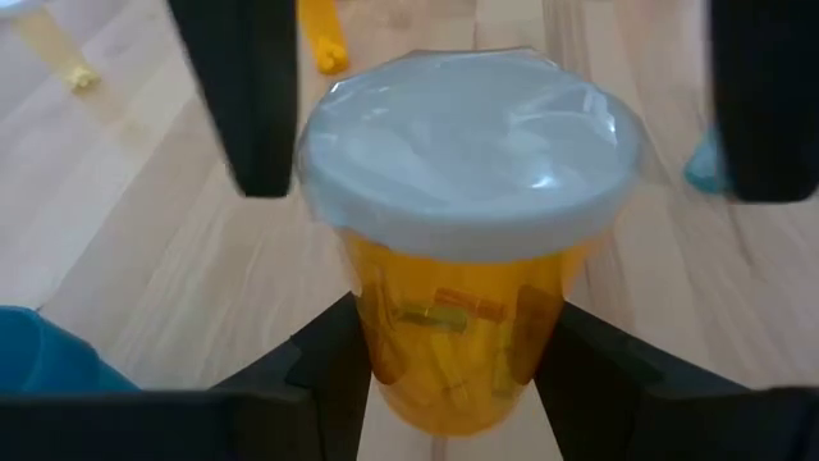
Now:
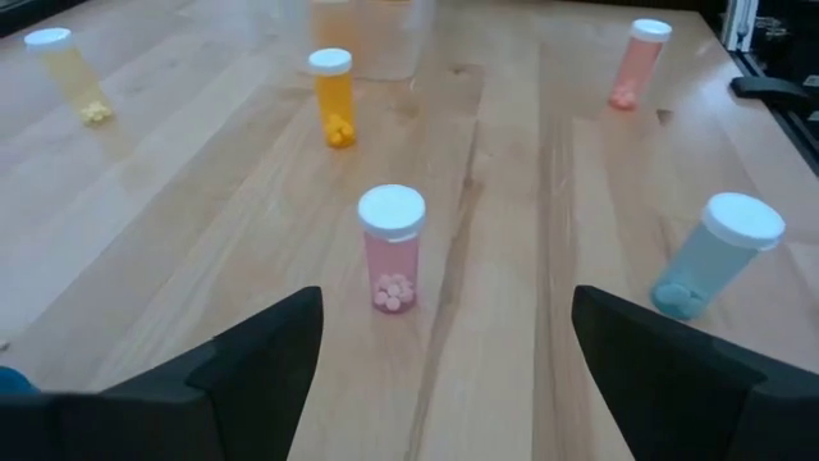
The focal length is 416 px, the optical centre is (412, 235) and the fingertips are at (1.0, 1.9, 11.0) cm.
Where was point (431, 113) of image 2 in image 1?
[426, 21]
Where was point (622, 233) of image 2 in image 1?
[648, 112]
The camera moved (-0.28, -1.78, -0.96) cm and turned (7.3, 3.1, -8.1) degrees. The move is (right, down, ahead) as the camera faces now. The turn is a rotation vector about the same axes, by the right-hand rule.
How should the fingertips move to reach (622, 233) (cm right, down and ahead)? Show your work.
Same point in image 1: (648, 112)
Lens distortion: small
Without the rotation = (648, 112) rotated by (-7.3, -3.1, 8.1) degrees = (625, 201)
Parallax in y = 201 - 233 = -32 px
Pixels from centre = 201 - 235 = -34 px
Depth = (focal length * move down - pixels from centre * move ahead) / parallax = (416 * (-1.78) - (-34) * (-0.96)) / (-32) = (-740.48 - 32.64) / (-32) = -773.12 / (-32) = 24.2 cm
Right of the camera = (x - centre x) * depth / focal length = (622 - 412) * 24.2 / 416 = 12.2 cm
Down from the camera = (y - centre y) * depth / focal length = (233 - 235) * 24.2 / 416 = -0.1 cm
Offset = (right, down, depth) - fingertips = (12.2, -0.1, 24.2) - (1.0, 1.9, 11.0) = (11.2, -2.0, 13.2) cm
Between the fingers? no
